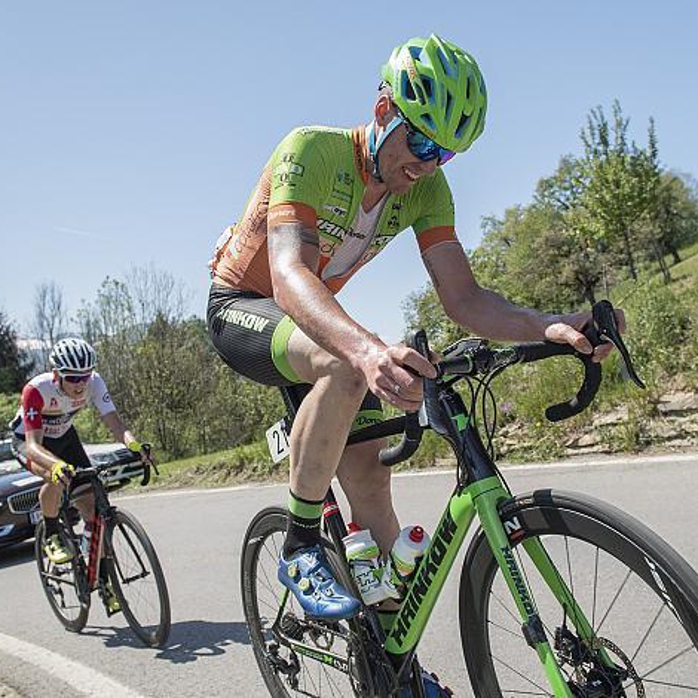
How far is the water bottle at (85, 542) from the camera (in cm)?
561.3
